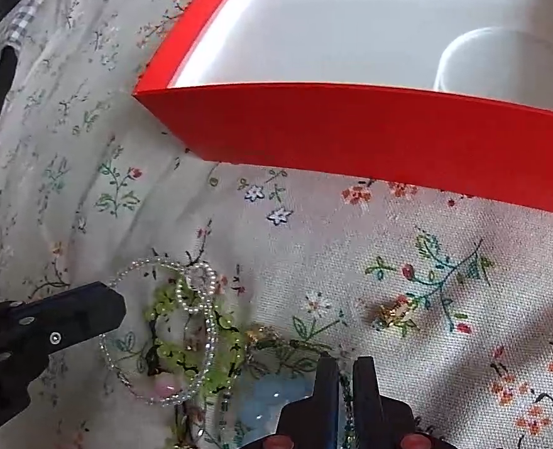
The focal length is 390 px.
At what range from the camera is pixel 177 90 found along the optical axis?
132 millimetres

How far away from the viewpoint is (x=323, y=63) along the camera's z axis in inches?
5.37

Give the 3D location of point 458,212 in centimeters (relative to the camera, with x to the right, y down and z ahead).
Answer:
(6.6, -0.5, 13.0)

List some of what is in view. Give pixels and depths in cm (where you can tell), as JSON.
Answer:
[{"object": "blue bracelet", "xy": [269, 409]}, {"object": "dark bead strand", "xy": [345, 431]}, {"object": "open red box", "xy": [408, 142], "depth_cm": 11.5}, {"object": "gold earring", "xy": [396, 314], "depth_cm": 12.1}]

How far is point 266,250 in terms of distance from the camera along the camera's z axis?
15.3 cm

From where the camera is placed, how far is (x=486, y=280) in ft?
0.375

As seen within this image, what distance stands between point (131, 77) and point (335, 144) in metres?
0.181

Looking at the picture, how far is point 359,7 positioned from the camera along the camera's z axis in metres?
0.142

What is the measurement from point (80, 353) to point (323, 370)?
0.473 ft

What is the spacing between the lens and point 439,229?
13.1 cm

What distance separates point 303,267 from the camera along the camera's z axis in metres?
0.145

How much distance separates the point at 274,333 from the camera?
0.142 metres

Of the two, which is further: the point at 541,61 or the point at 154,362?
the point at 154,362

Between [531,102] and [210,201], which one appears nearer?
[531,102]

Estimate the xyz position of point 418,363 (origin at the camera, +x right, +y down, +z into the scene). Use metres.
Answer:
(0.046, 0.046, 0.116)

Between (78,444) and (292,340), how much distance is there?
0.432ft

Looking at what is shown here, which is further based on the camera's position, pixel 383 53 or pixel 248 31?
pixel 248 31

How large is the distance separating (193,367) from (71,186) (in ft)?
0.492
